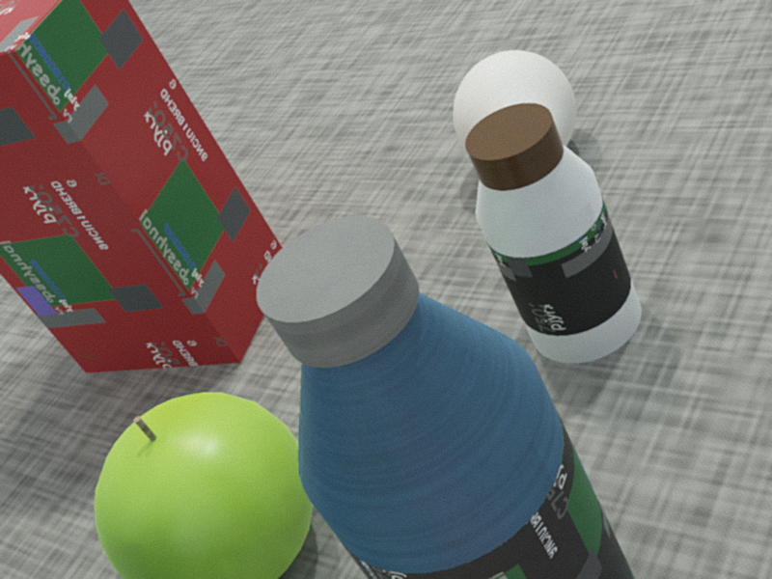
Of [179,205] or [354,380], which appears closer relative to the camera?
[354,380]

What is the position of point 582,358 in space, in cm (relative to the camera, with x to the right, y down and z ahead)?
(7.2, 2.5, 37.6)

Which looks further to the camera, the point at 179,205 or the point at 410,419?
the point at 179,205

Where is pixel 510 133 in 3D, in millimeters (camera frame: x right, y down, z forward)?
(41, -51, 336)

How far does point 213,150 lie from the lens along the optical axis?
1.494 ft

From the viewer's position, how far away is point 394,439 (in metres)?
0.21

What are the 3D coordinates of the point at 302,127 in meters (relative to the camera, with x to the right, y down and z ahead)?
(-0.048, -0.094, 0.599)

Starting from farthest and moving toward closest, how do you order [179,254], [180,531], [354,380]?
1. [179,254]
2. [180,531]
3. [354,380]

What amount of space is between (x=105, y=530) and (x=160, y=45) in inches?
21.02

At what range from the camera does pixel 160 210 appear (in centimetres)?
42.1

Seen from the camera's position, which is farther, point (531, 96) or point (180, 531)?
point (531, 96)

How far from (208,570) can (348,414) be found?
139 millimetres

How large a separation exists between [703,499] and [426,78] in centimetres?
33.0

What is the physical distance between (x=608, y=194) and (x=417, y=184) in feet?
0.34

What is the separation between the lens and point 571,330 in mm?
367

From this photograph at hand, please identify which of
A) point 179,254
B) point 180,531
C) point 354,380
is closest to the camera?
point 354,380

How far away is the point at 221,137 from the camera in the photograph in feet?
2.07

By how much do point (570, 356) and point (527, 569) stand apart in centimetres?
16.0

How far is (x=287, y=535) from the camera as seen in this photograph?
0.34 metres

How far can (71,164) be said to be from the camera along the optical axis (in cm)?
39.5

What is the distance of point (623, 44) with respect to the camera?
52.3cm

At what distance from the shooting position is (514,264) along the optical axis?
35.3 centimetres

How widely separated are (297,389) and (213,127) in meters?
0.27
